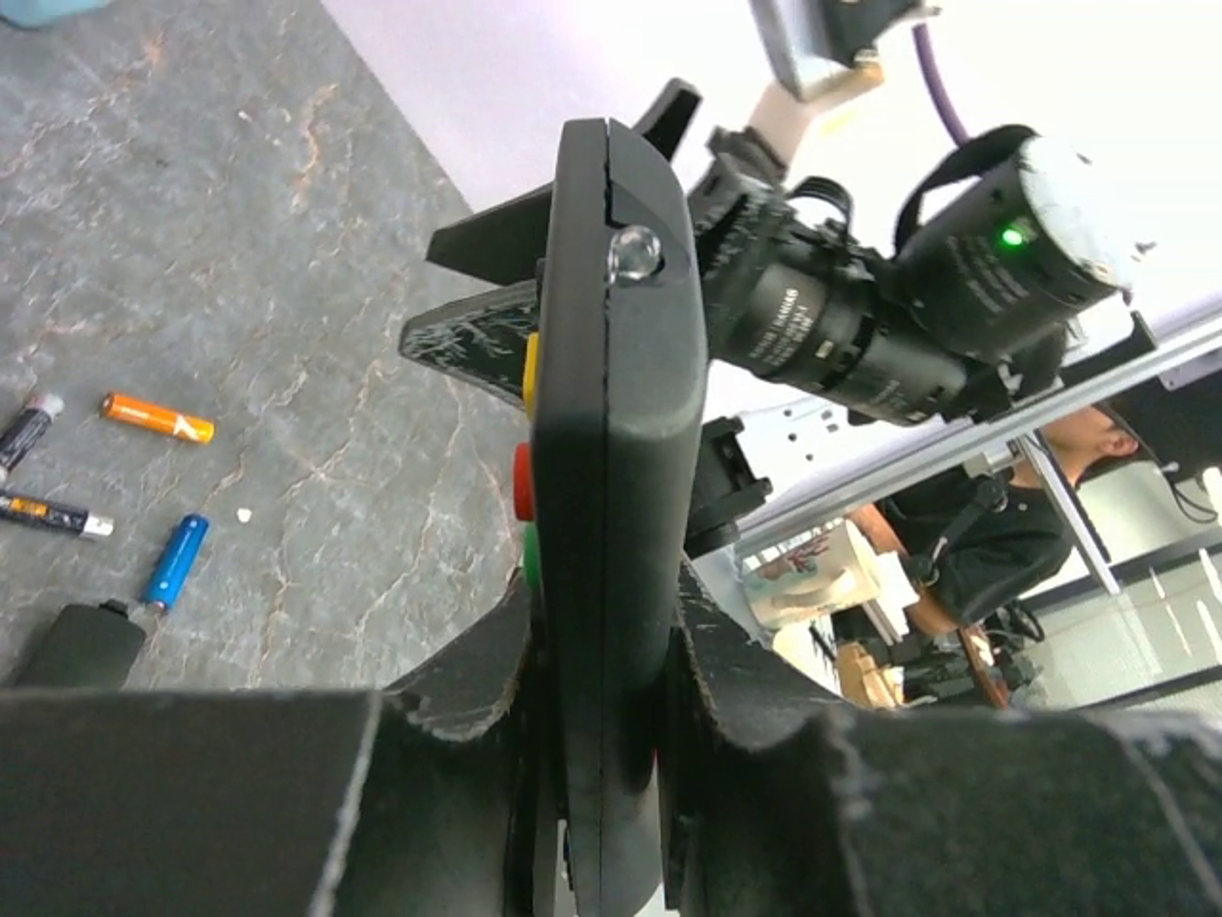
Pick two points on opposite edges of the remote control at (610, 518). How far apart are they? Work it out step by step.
Physical span ≈ 1.3 cm
Endpoints: (536, 514), (685, 523)
Span in the image = √((685 - 536)² + (523 - 514)²) = 149 px
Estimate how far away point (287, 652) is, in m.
0.322
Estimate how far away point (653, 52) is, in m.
0.668
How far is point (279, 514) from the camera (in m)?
0.353
